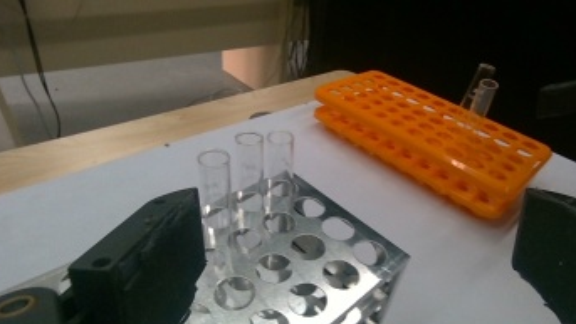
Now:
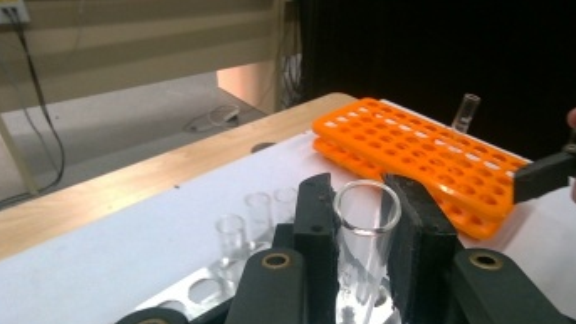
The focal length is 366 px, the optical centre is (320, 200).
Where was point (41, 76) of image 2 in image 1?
[39, 42]
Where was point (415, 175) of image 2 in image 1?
[421, 147]
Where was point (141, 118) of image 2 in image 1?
[143, 96]
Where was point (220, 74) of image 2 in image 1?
[225, 57]
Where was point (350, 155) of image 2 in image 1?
[352, 125]
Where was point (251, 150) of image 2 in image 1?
[249, 117]
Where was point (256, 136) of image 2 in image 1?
[255, 105]
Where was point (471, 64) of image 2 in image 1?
[481, 56]
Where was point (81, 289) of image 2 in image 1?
[52, 239]
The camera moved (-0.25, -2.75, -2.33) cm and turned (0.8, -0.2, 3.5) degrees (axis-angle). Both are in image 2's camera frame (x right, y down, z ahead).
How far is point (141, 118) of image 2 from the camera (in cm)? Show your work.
In image 1: (143, 96)
Lens distortion: small
Without the rotation = (143, 96) rotated by (-0.8, 0.2, -3.5) degrees = (139, 113)
Parallax in y = 113 - 118 = -5 px, too small to triangulate
Depth by eye: about 195.4 cm
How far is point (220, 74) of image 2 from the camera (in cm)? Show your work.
In image 1: (225, 57)
Lens distortion: small
Without the rotation = (225, 57) rotated by (-0.8, 0.2, -3.5) degrees = (219, 69)
Parallax in y = 69 - 74 = -5 px, too small to triangulate
Depth by eye: about 225.6 cm
